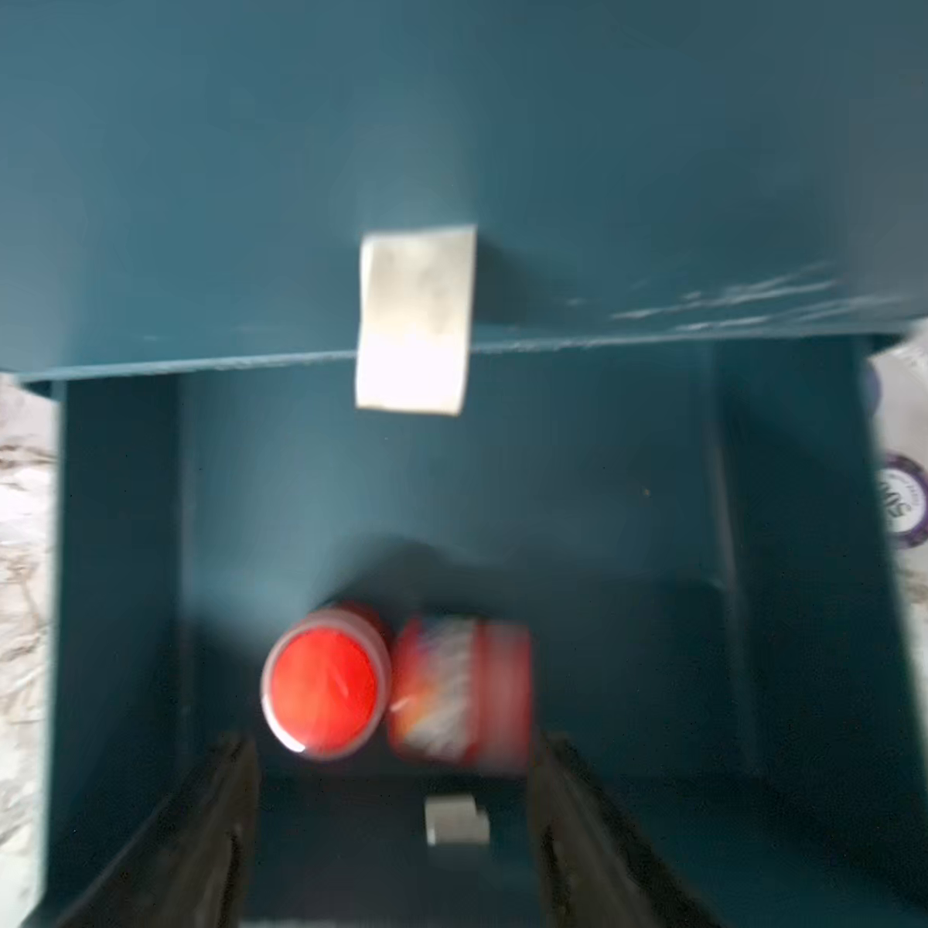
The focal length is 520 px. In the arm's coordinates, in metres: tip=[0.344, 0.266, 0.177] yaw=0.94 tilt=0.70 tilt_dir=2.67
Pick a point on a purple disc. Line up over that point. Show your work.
Purple disc: pixel (906, 485)
Going straight down, the gripper lands at: (438, 658)
Offset right in the picture ≈ 0.209 m
Offset up in the picture ≈ 0.073 m
Picture right, in the arm's axes = (cos(yaw), sin(yaw)) = (cos(0.94), sin(0.94)) = (0.590, 0.808)
Picture up, in the arm's axes = (-sin(yaw), cos(yaw)) = (-0.808, 0.590)
Move = offset right · picture right + offset up · picture up = 0.209 · (0.590, 0.808) + 0.073 · (-0.808, 0.590) = (0.064, 0.212) m
Target = tip + move = (0.344, 0.266) + (0.064, 0.212) = (0.408, 0.478) m
Distance to move = √(0.064² + 0.212²) = 0.221 m
Lined up before the move (within 0.02 m)? 0.221 ≥ 0.02, so no
